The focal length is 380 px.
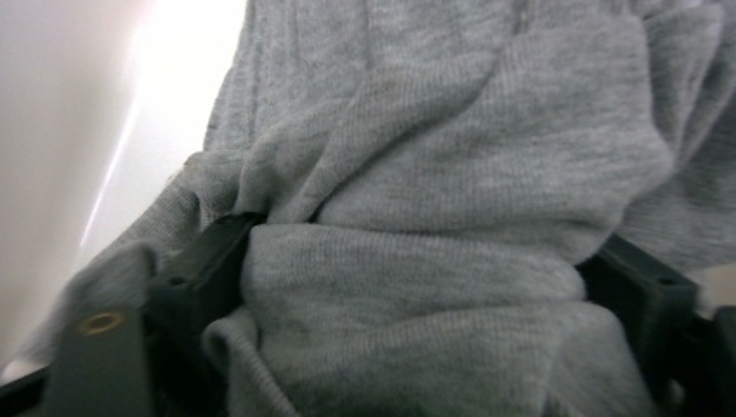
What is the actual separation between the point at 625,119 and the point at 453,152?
0.030 m

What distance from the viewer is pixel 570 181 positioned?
6.2 cm

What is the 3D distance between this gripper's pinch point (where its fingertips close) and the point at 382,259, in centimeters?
4.7

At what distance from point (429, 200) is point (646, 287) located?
0.135ft

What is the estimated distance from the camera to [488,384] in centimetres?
5.6

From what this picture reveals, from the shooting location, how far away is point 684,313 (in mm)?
65

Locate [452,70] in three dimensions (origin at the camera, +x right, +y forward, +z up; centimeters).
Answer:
(1.4, 6.4, 2.3)

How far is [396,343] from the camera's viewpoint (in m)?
0.061

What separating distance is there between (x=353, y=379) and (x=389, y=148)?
40 mm

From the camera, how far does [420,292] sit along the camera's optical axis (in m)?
0.065

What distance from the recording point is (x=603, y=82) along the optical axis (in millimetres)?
64

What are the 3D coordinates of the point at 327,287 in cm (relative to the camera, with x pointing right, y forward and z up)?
(-0.7, 6.8, -1.4)

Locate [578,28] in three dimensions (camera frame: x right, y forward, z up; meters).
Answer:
(0.037, 0.065, 0.031)

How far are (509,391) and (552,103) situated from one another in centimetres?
4.6

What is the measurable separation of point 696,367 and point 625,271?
0.018 metres

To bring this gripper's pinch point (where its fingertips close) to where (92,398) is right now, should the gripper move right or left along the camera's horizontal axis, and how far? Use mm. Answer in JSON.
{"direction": "left", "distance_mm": 45}

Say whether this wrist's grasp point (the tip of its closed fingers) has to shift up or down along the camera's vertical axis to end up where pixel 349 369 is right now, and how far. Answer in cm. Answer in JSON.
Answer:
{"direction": "down", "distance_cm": 2.0}

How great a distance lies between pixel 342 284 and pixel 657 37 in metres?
0.075

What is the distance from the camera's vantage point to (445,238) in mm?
65

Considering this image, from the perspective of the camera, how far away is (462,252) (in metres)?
0.064

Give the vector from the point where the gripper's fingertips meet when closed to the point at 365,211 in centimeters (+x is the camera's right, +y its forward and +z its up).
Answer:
(-0.9, -4.4, 0.6)

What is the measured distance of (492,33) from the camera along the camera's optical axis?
6.7cm
